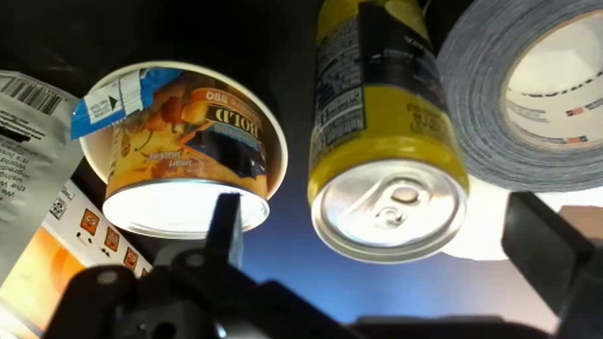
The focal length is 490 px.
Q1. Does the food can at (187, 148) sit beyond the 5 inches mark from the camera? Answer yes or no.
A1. Yes

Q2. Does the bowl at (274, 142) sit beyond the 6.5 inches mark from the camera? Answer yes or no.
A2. Yes

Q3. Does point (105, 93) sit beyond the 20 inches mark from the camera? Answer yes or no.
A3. No

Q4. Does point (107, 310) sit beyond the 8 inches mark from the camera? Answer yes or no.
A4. No

